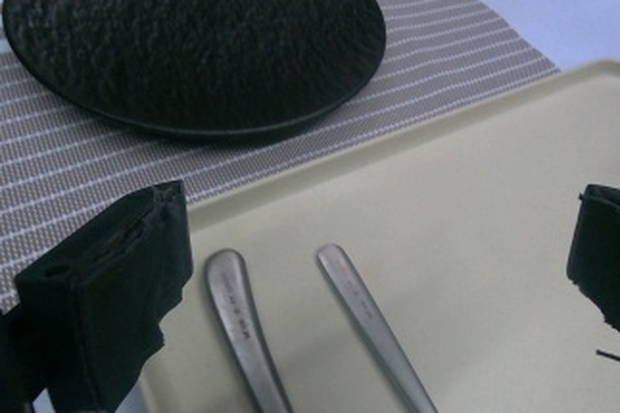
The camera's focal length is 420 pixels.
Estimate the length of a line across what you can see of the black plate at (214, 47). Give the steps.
Real size ≈ 18.9 cm
Edge pixels: (14, 48), (382, 48)
Size in pixels = 382 - 14 = 368 px
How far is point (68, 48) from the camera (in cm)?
21.0
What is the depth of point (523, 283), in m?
0.20
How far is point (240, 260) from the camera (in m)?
0.17
